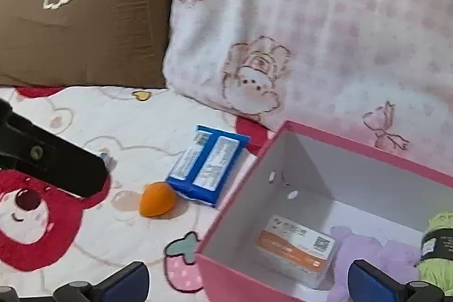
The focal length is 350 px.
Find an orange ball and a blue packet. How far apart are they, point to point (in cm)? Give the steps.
Orange ball: at (159, 197), depth ≈ 42.6 cm
Blue packet: at (201, 171), depth ≈ 46.4 cm
Gap across the image ≈ 5.8 cm
Depth gap = 46.4 - 42.6 = 3.8 cm
Distance = √(gap across the image² + depth gap²) = √(5.8² + 3.8²) = 6.9 cm
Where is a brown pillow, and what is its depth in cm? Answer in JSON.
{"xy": [75, 10], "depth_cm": 53.0}
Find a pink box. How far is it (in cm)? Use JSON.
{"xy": [344, 182], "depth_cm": 42.4}
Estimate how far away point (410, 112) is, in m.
0.41
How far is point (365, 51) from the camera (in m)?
0.41
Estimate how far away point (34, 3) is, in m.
0.56
